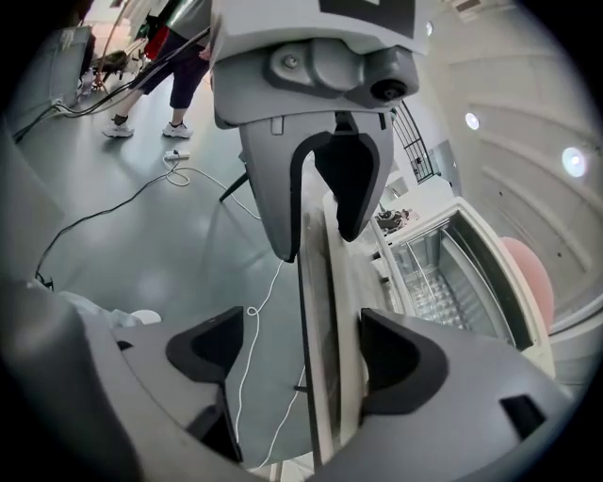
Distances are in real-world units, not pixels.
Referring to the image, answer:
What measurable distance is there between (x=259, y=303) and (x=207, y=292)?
314 mm

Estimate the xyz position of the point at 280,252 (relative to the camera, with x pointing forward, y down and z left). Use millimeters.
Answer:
(125, 13, 17)

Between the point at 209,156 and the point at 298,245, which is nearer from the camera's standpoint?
the point at 298,245

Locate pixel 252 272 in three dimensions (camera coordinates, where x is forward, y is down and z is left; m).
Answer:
(0.894, 0.224, 0.303)

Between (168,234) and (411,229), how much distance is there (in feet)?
3.314

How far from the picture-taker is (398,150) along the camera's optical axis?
3728mm

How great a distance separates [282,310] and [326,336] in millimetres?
907

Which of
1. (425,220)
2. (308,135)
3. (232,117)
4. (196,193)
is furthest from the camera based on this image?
(196,193)

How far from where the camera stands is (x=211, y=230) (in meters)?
0.817

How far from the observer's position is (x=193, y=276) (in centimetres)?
61.7

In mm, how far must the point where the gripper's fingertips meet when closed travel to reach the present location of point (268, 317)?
830

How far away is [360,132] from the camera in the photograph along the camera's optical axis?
0.092 metres

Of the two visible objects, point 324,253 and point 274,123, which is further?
point 324,253

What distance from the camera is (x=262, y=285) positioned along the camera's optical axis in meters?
0.894

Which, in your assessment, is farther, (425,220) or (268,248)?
(268,248)

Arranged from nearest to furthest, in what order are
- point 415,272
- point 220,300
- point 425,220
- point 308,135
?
point 308,135 < point 425,220 < point 415,272 < point 220,300

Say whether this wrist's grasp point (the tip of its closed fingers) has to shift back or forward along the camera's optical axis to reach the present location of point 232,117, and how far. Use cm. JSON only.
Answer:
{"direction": "back", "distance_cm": 4.4}

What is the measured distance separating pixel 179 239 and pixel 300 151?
33.45 inches

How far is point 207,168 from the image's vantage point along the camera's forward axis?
3.337 ft

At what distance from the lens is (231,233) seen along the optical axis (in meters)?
0.915

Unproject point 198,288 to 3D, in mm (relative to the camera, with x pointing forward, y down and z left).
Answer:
(605, 251, 505)

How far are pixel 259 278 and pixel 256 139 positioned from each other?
921mm

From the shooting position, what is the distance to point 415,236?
0.965ft

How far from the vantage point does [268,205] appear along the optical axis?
0.104 m

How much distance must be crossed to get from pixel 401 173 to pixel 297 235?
5870 millimetres

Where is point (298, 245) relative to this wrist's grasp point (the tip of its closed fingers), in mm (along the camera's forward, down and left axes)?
(16, -47, -6)

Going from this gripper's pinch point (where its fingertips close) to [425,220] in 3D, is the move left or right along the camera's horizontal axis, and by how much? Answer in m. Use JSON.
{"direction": "right", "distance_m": 0.307}
